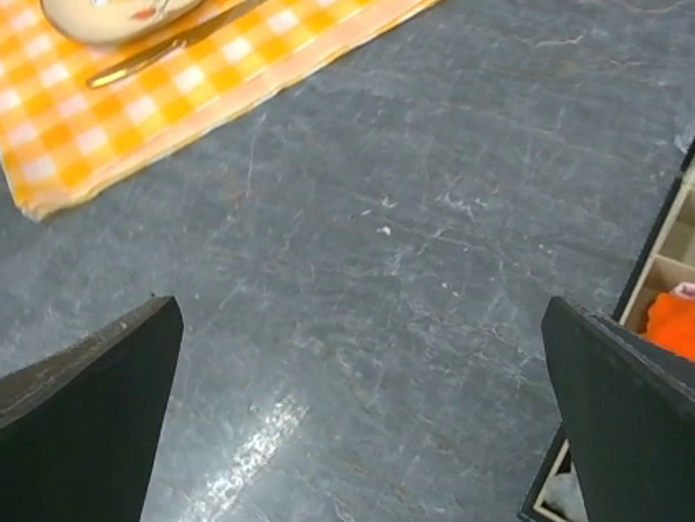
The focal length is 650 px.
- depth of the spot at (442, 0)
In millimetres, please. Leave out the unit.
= 592
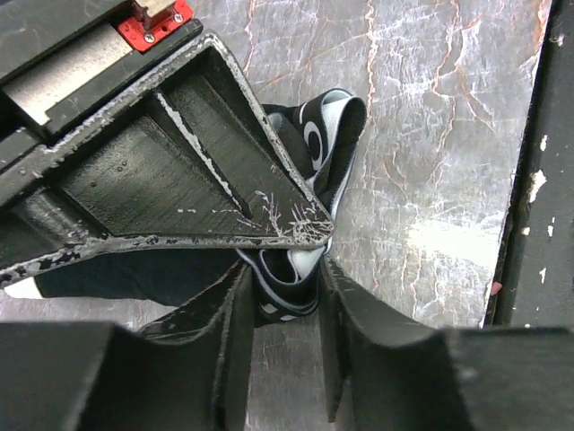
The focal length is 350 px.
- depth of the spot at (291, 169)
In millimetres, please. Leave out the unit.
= 125
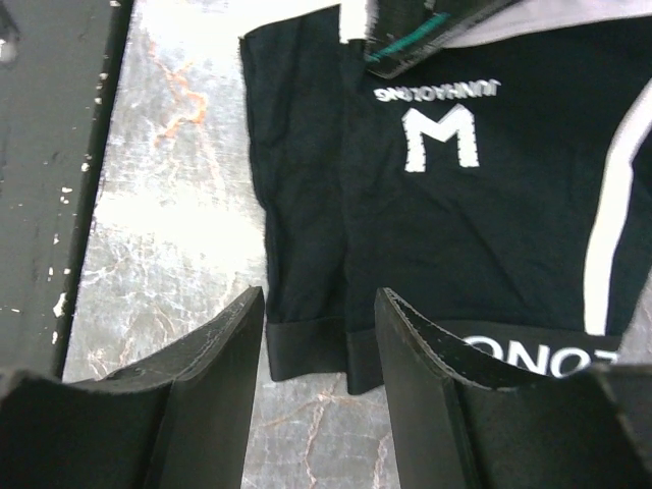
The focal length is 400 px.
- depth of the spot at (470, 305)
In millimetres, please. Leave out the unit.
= 192
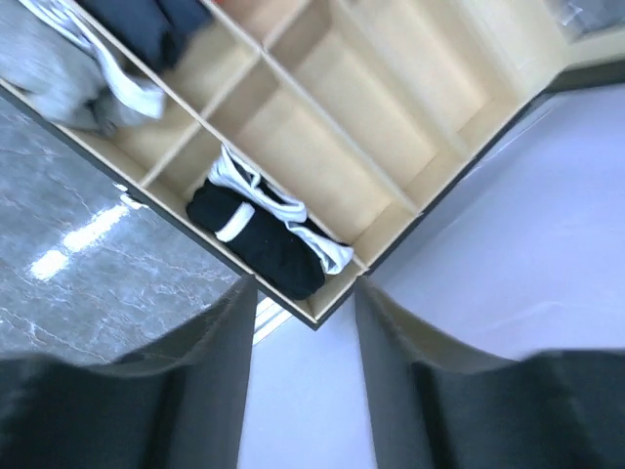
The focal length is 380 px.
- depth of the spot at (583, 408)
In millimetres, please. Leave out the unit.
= 33
